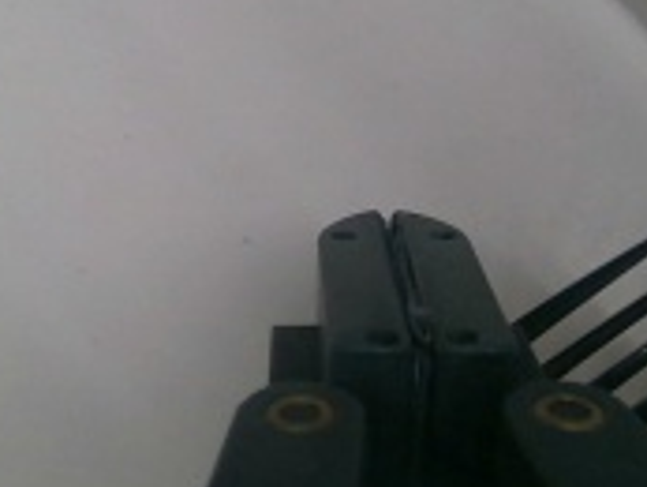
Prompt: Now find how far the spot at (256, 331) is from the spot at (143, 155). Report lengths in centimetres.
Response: 3.1

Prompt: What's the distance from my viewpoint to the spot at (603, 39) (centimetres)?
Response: 12.3

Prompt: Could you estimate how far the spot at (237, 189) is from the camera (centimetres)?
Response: 12.0

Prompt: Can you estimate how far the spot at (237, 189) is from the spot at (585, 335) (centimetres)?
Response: 5.5

